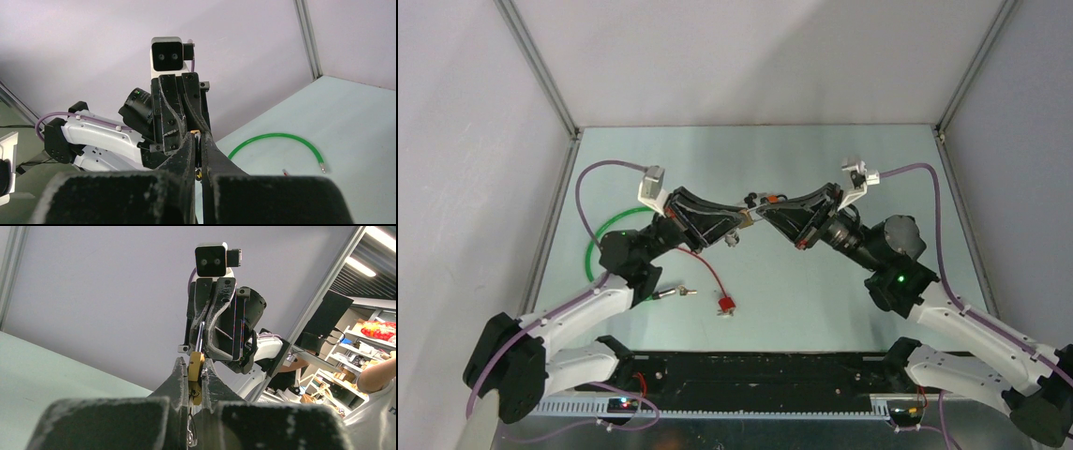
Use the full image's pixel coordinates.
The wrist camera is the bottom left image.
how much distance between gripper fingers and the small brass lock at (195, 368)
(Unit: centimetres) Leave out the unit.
2.8

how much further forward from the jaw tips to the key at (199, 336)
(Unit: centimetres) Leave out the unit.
2.6

